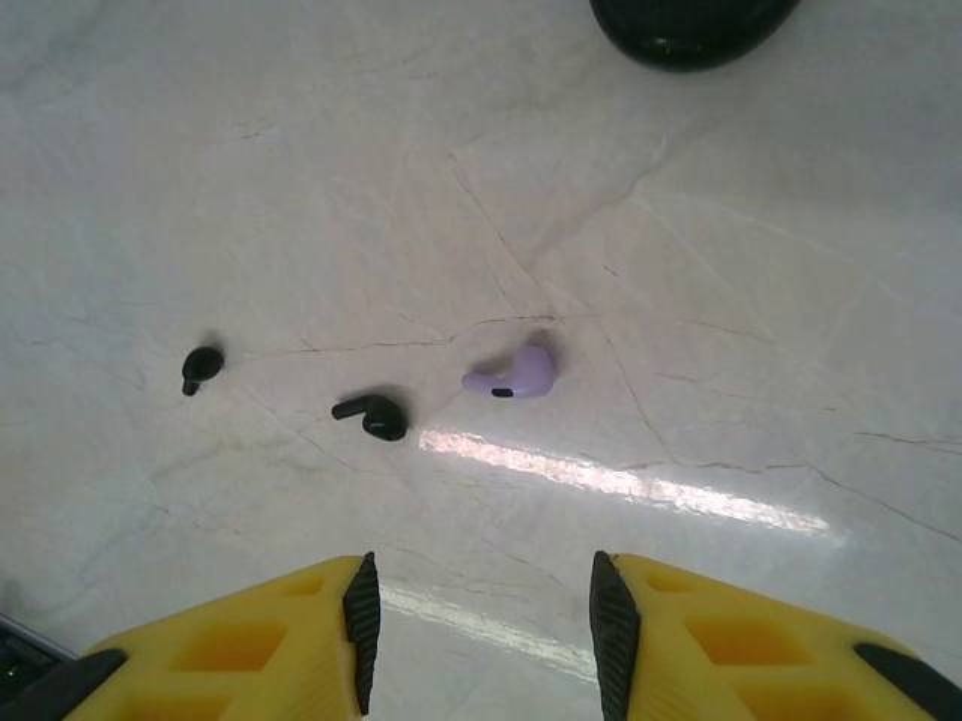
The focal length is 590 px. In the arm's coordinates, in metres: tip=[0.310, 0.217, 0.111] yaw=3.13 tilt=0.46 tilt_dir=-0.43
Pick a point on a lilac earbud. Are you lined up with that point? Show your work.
Lilac earbud: at (529, 379)
Going straight down, the gripper lands at: (614, 394)
Error right in the picture ≈ -0.024 m
Error up in the picture ≈ 0.005 m
Picture right, in the arm's axes = (cos(yaw), sin(yaw)) = (cos(3.13), sin(3.13)) = (-1.000, 0.012)
Picture up, in the arm's axes = (-sin(yaw), cos(yaw)) = (-0.012, -1.000)
Move = error right × picture right + error up × picture up = -0.024 × (-1.000, 0.012) + 0.005 × (-0.012, -1.000) = (0.024, -0.005) m
New position = tip + move = (0.310, 0.217) + (0.024, -0.005) = (0.334, 0.212) m
Distance to move = √(0.024² + (-0.005)²) = 0.025 m
Lined up (within 0.02 m)? 0.025 ≥ 0.02, so no
